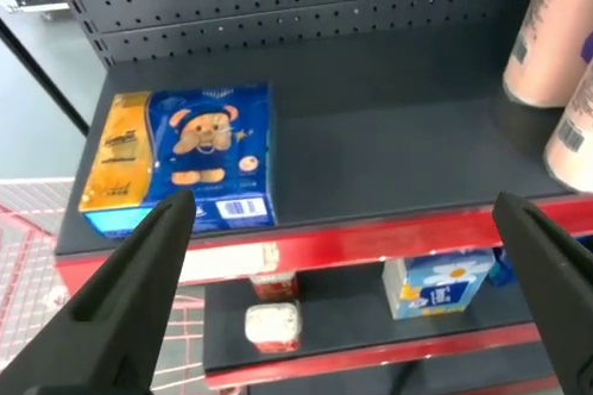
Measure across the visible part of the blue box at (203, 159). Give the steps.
Actual size ≈ 15.8 cm
Endpoints: (93, 166), (268, 155)
Size in pixels = sqrt((268 - 93)^2 + (166 - 155)^2) = 175 px
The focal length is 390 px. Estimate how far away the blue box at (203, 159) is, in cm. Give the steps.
Depth = focal length * actual size / size in pixels = 390 * 15.8 / 175 = 35.2 cm
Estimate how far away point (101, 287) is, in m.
0.086
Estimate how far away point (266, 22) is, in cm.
50.5
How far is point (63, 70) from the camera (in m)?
2.095
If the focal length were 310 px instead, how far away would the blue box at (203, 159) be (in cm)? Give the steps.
Depth = focal length * actual size / size in pixels = 310 * 15.8 / 175 = 28.0 cm
